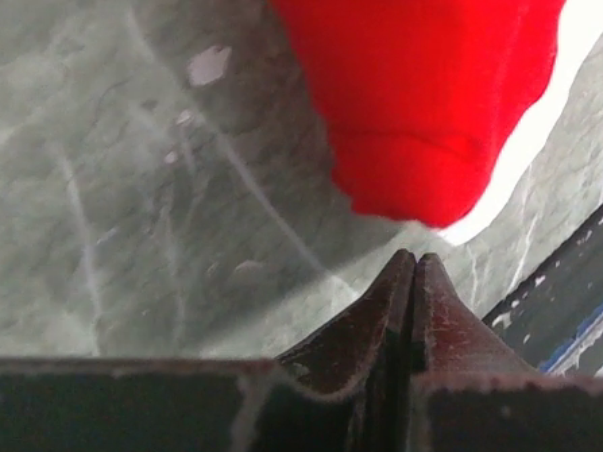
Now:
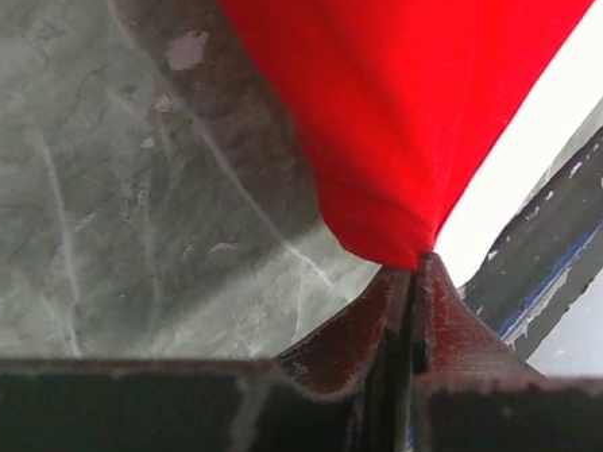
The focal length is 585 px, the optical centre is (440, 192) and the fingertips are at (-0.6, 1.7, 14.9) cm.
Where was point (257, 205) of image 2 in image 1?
[284, 223]
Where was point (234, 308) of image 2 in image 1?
[261, 327]
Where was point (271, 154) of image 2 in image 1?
[299, 171]
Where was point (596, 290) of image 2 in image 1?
out of view
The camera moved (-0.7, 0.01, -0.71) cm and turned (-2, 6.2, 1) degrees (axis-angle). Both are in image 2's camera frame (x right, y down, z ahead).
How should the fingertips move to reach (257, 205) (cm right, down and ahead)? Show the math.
In image 1: (284, 223)
Lens distortion: small
Without the rotation = (284, 223) rotated by (2, -6.2, -1) degrees = (215, 207)
Shift in x = 215 - 257 = -42 px
Pixels from centre = 215 - 440 = -225 px
Depth = (focal length · move right - pixels from centre · move ahead) / shift = (585 · (-0.7) - (-225) · (-0.71)) / (-42) = (-409.5 - 159.75) / (-42) = -569.25 / (-42) = 13.6 cm
Right of the camera = (x - centre x) · depth / focal length = (257 - 440) · 13.6 / 585 = -4.3 cm
Down from the camera = (y - centre y) · depth / focal length = (205 - 192) · 13.6 / 585 = 0.3 cm
Offset = (right, down, depth) - fingertips = (-4.3, 0.3, 13.6) - (-0.6, 1.7, 14.9) = (-3.7, -1.4, -1.3) cm
Between the fingers? no
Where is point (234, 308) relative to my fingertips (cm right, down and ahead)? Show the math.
In image 1: (261, 327)
Lens distortion: small
Without the rotation = (261, 327) rotated by (2, -6.2, -1) degrees = (193, 314)
Shift in x = 193 - 234 = -41 px
Pixels from centre = 193 - 440 = -247 px
Depth = (focal length · move right - pixels from centre · move ahead) / shift = (585 · (-0.7) - (-247) · (-0.71)) / (-41) = (-409.5 - 175.37) / (-41) = -584.87 / (-41) = 14.3 cm
Right of the camera = (x - centre x) · depth / focal length = (234 - 440) · 14.3 / 585 = -5.0 cm
Down from the camera = (y - centre y) · depth / focal length = (308 - 192) · 14.3 / 585 = 2.8 cm
Offset = (right, down, depth) - fingertips = (-5.0, 2.8, 14.3) - (-0.6, 1.7, 14.9) = (-4.4, 1.1, -0.6) cm
Between the fingers? maybe
